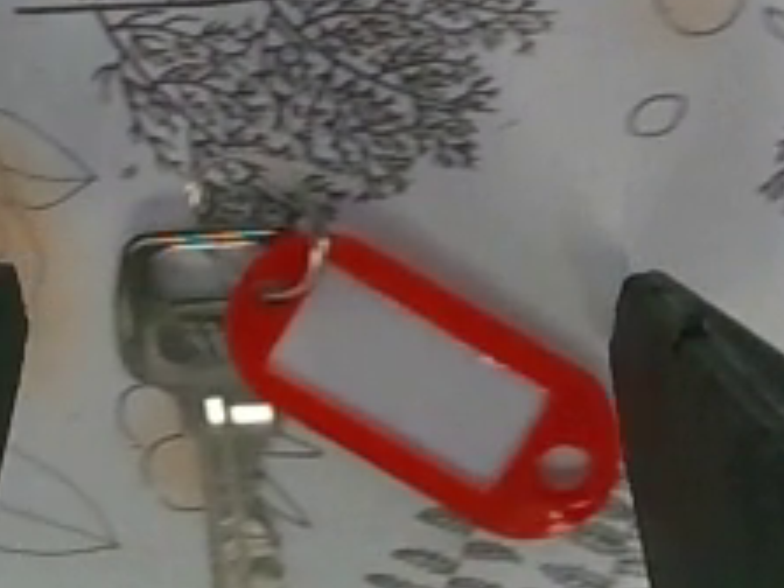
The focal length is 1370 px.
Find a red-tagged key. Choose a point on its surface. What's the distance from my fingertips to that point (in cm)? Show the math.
Where the fingertips would meet: at (298, 307), depth ≈ 14.9 cm
Red-tagged key: at (390, 365), depth ≈ 15.7 cm
Ahead = object depth - fingertip depth = 15.7 - 14.9 = 0.8 cm
Right of the fingertips ≈ 1.0 cm
Down from the fingertips ≈ 0.8 cm
Straight-line distance = √(ahead² + right² + down²) = √(0.8² + 1.0² + 0.8²) = 1.5 cm
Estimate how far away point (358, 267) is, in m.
0.155
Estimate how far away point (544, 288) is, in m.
0.154
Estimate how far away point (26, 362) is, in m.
0.164
